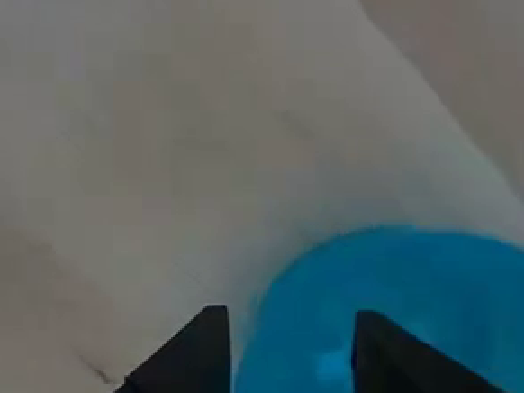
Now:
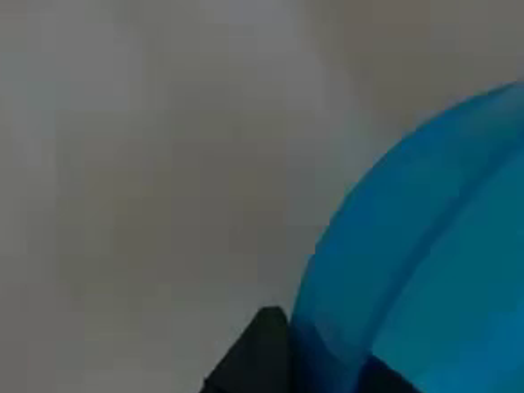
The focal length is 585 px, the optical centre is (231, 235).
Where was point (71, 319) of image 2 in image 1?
[88, 148]
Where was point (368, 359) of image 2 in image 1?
on the gripper
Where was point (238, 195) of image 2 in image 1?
[197, 7]
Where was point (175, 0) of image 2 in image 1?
out of view
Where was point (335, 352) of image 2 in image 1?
on the gripper
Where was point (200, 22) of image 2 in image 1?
out of view
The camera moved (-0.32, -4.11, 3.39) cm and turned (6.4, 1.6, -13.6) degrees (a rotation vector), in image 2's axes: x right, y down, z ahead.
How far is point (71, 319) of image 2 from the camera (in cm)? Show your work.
In image 1: (88, 148)
Lens distortion: small
Corrected for the turn = (88, 148) rotated by (-6.4, -1.6, 13.6) degrees = (89, 180)
Disparity in y = 180 − 319 = -139 px
Pixels from centre = 180 − 235 = -55 px
Depth = (focal length × move down − pixels from centre × move ahead) ÷ disparity = (585 × (-4.11) − (-55) × 3.39) ÷ (-139) = (-2404.35 − (-186.45)) ÷ (-139) = -2217.9 ÷ (-139) = 16.0 cm
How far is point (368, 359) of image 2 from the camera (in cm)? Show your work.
In image 1: it moves with the camera, so can't triangulate
Depth by eye ≈ 8.1 cm
